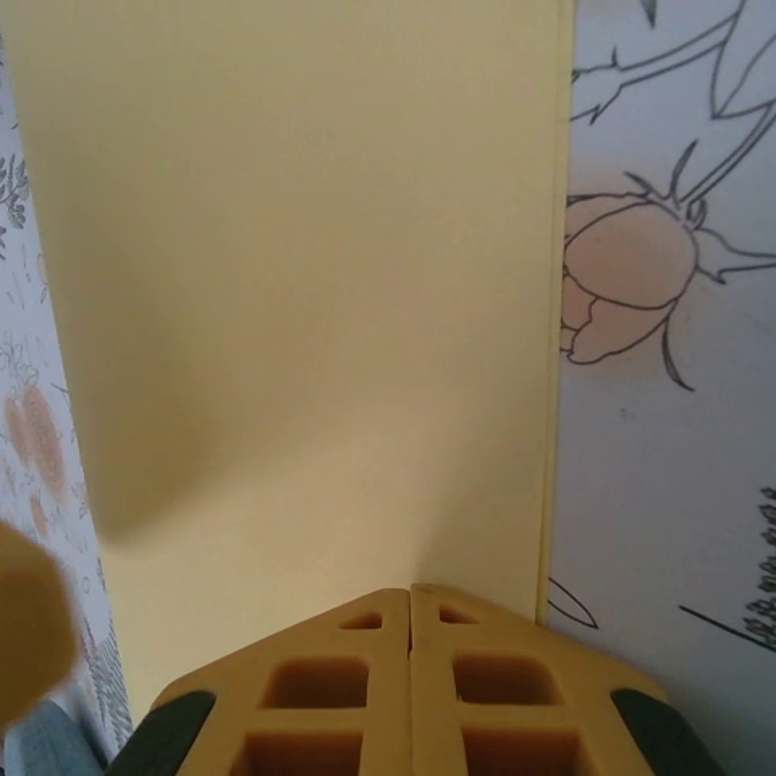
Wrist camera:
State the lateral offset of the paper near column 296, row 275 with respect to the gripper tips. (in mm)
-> 18 millimeters left
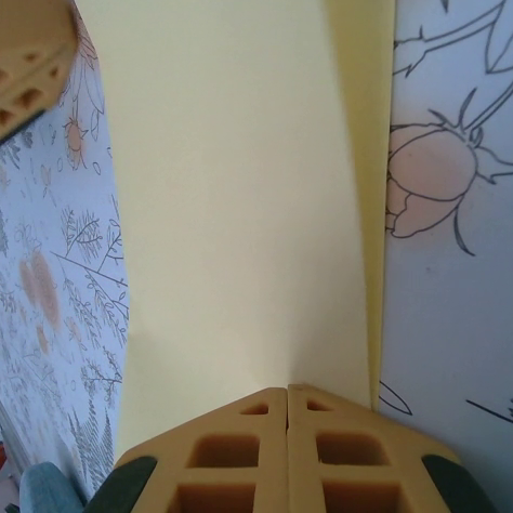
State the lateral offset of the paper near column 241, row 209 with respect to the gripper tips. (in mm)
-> 10 millimeters left
